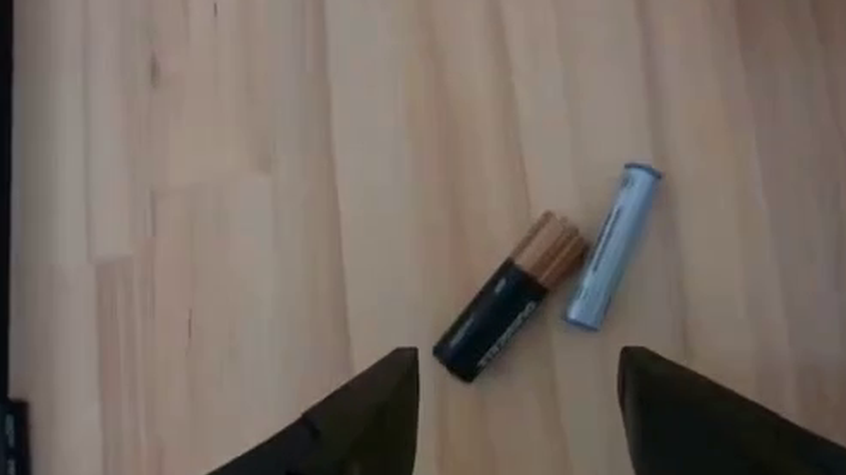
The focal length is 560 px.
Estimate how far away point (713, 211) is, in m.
0.13
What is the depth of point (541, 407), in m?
0.14
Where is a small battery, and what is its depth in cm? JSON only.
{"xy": [625, 220], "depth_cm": 13.2}
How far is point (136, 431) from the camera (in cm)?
17.2
